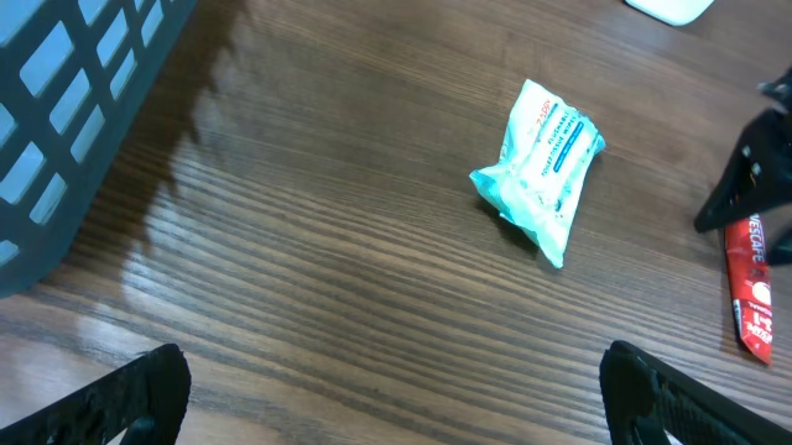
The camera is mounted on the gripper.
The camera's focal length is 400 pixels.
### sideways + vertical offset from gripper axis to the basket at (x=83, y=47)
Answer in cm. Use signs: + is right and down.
-11.9, -6.6

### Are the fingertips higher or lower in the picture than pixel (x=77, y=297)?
lower

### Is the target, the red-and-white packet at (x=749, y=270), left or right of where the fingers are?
right

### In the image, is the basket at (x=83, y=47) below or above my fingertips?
above

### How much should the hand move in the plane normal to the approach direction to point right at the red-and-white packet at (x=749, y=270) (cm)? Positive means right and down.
27.3, 9.6

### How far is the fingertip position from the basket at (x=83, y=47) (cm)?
16.6

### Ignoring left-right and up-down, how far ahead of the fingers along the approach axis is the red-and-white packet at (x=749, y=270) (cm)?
19.0

